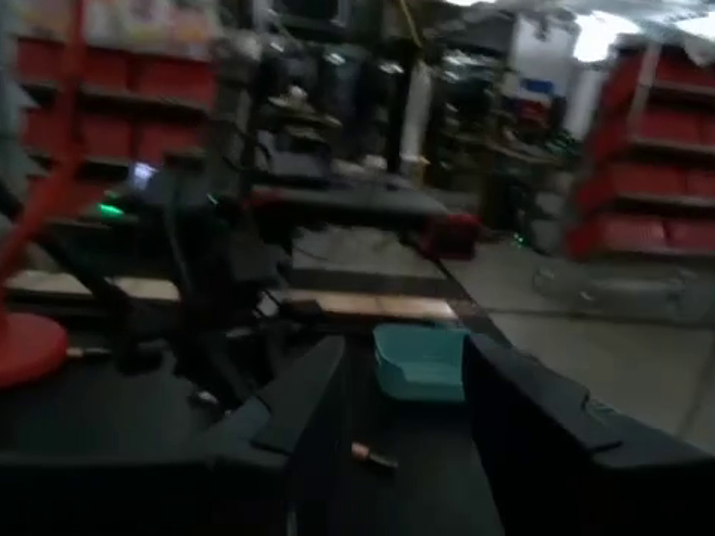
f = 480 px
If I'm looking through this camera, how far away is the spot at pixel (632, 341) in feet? 9.7 feet
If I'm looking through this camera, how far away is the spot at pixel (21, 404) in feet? 1.7 feet
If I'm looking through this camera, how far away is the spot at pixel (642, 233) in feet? 10.5 feet
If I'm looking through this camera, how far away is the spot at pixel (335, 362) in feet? 0.3 feet
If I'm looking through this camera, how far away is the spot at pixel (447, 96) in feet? 16.2 feet
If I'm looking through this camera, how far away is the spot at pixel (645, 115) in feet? 9.4 feet
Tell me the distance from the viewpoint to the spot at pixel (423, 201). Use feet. 3.7 feet
